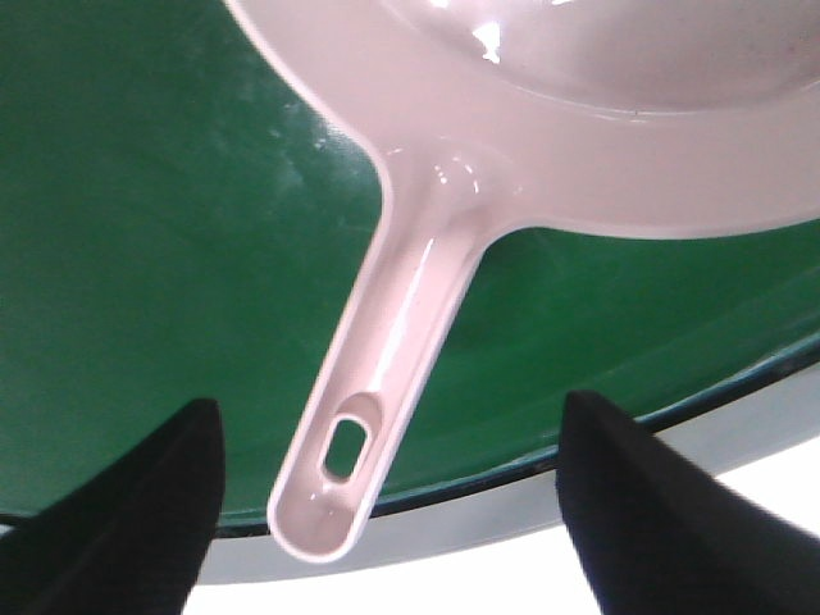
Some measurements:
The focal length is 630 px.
Q: Self-check: in my camera frame, up or down to aim at the dustpan seen at <615, 115>?
A: up
Q: Relative to the TCP, is the green conveyor seen at <141, 219> off to the right? Return a boolean.
A: False
Q: lateral offset of the dustpan seen at <615, 115> from the gripper fingers (metres)? Use signs: + is left.
A: -0.069
Q: How far ahead, along the approach direction, is the green conveyor seen at <141, 219> from the gripper fingers (metres)?
A: 0.178
